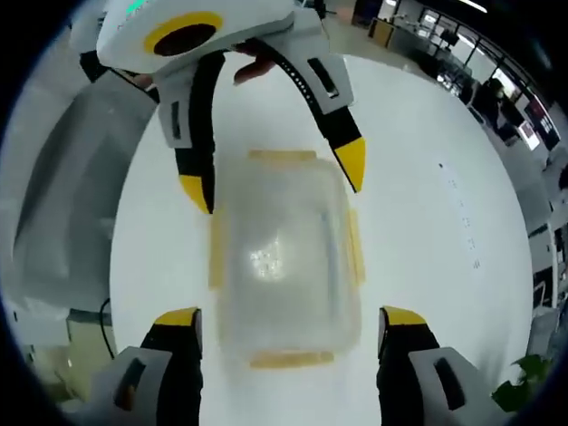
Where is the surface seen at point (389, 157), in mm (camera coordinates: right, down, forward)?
(175, -95, 278)

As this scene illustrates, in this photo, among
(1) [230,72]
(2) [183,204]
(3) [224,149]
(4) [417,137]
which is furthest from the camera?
(1) [230,72]

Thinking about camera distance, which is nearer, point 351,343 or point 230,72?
point 351,343

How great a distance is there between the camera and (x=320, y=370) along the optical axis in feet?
0.522

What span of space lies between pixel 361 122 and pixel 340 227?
0.708 feet

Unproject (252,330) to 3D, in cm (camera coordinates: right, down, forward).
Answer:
(-3.5, 12.5, 17.6)

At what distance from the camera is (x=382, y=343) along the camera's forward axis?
0.067 metres

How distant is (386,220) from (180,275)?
0.270m

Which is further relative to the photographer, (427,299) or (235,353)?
(427,299)

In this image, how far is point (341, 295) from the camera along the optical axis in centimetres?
19.4

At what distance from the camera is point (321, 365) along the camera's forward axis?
162 millimetres

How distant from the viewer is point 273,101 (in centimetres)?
31.5

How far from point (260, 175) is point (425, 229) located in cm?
25.4

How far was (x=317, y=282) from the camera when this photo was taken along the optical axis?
0.656ft

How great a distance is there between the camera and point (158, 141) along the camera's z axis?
0.272 meters

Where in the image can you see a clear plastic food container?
(285, 259)

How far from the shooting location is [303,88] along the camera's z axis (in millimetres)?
88

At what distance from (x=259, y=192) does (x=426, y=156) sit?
32.8 centimetres
